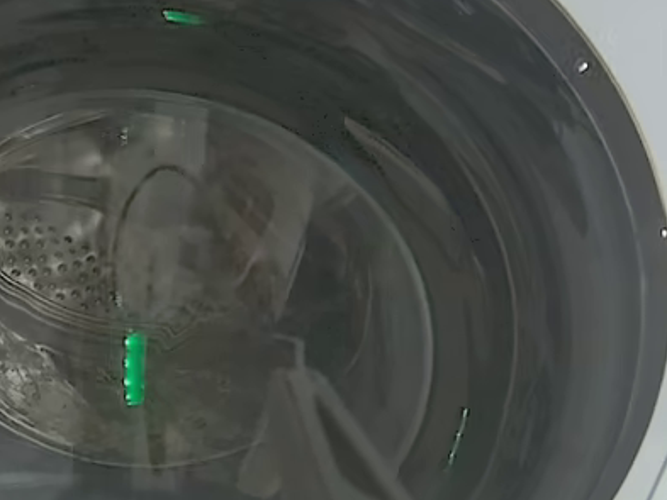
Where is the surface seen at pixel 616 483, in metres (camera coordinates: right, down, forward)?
(0.137, 0.116, 0.444)

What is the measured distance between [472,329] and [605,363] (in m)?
0.06

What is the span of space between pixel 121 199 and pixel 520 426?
0.22 meters

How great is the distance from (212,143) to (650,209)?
18.6 centimetres

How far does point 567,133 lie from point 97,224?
219 millimetres

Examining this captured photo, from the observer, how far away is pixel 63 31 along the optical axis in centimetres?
31.7

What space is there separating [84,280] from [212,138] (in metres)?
0.11

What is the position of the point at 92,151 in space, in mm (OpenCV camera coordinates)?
(-115, -49, 395)

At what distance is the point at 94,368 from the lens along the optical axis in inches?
18.37

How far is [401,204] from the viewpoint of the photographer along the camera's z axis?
0.38 meters

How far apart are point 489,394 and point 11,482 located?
27.9cm

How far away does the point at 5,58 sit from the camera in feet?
1.05

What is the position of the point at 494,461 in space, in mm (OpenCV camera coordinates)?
(78, 105, 432)

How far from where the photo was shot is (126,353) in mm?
465

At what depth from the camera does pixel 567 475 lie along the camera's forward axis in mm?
436

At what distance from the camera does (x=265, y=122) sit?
37.3cm

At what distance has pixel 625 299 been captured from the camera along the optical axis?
39.8cm

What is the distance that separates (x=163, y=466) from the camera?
49.2cm
